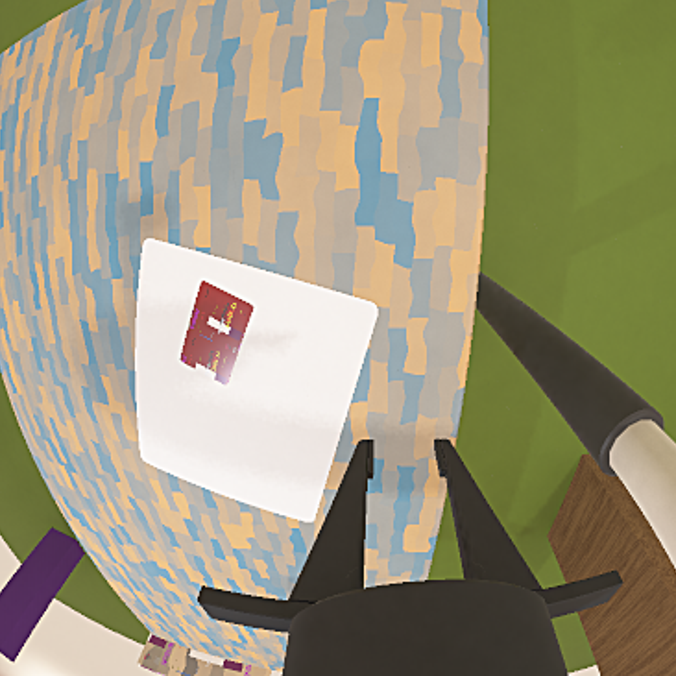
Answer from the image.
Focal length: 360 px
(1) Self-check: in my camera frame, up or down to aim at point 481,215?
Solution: Up
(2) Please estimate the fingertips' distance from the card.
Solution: About 8.7 inches
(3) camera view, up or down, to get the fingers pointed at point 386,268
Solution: Up
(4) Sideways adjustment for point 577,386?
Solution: 9.0 inches right
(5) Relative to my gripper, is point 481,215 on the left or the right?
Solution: Right
